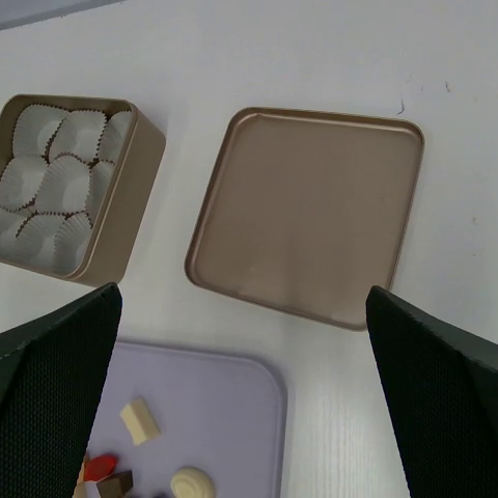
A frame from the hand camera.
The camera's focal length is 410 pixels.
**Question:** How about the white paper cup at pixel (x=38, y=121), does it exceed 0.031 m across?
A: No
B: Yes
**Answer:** B

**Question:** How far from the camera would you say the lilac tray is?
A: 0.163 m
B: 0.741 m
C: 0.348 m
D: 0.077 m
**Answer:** C

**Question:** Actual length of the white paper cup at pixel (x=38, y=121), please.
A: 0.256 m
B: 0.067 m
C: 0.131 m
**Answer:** B

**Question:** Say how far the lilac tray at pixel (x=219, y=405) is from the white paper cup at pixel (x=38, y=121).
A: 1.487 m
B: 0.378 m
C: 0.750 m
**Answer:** B

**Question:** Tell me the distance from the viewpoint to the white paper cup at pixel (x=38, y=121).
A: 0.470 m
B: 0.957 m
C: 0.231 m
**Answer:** A

